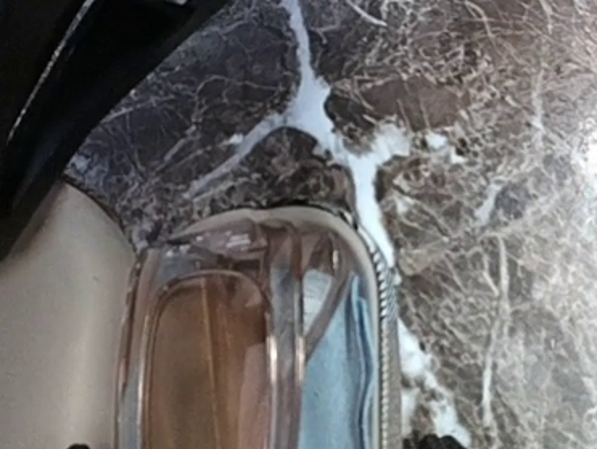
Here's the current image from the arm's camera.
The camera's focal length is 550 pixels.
> is the spot at (448, 87) nearer to camera compared to the spot at (506, 284)
[A] Yes
[B] No
[B]
> depth of the spot at (409, 200)
[A] 63 mm
[B] 136 mm
[B]
> Compute the depth of the spot at (148, 361) in camera coordinates.
[A] 50 mm
[B] 76 mm
[C] 117 mm
[C]
